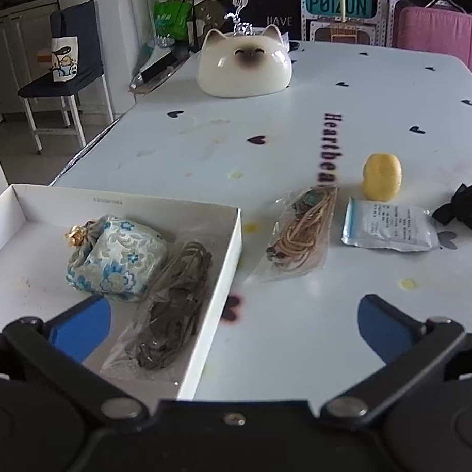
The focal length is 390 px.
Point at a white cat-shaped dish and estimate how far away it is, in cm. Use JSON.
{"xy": [239, 67], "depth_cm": 63.7}
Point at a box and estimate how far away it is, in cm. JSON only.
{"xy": [12, 253], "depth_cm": 36.6}
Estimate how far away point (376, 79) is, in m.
0.733
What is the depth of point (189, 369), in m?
0.217
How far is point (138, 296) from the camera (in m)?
0.303
